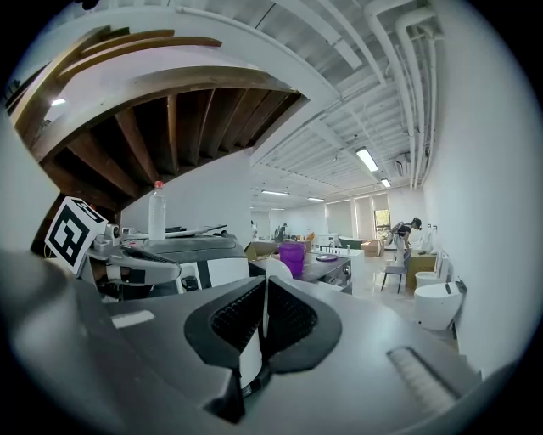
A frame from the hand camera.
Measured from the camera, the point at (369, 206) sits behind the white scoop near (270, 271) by 3.91 metres.
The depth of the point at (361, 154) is 1.77 metres.
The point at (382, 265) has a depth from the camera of 2.92 metres.
